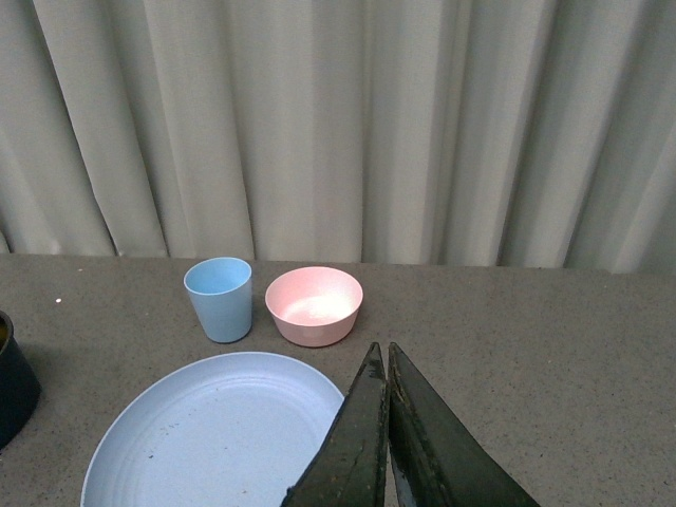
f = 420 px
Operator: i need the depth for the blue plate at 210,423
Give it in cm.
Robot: 40.6 cm from the camera.
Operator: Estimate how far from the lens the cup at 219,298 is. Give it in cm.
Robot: Looks like 46.1 cm.
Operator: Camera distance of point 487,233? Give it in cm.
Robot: 63.8 cm from the camera.
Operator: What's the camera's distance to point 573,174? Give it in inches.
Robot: It's roughly 22.8 in from the lens.
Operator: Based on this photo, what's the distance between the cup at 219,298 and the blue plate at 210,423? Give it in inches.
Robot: roughly 5.1 in
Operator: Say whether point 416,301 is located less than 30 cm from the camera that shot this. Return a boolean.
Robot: false
